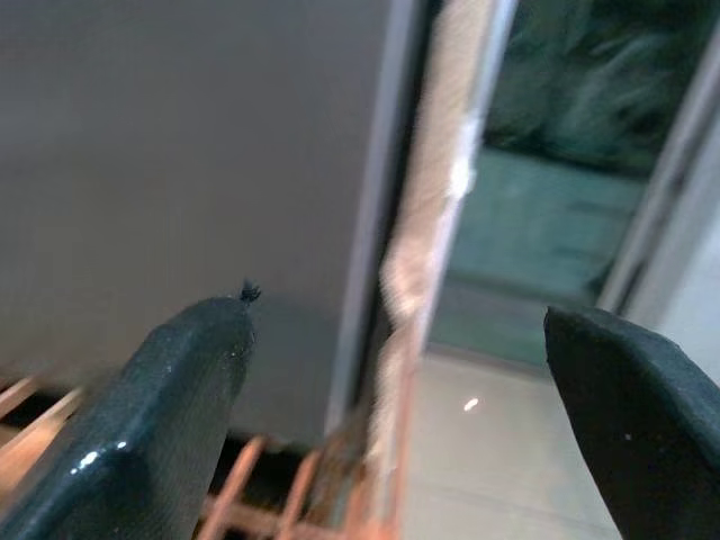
* **farther target (the point at x=191, y=492, the point at x=386, y=75):** The point at x=386, y=75.
* **the point at x=191, y=492 ↔ the point at x=377, y=101 distance:** 0.21 meters.
* **the point at x=383, y=429 z-depth:** 0.32 meters.
* **deeper of the point at x=377, y=101 and the point at x=402, y=395:** The point at x=402, y=395.
* **lens-to-point at x=426, y=57 distance:** 0.24 meters.
* **the point at x=426, y=57 distance from the point at x=402, y=395:** 0.21 meters.
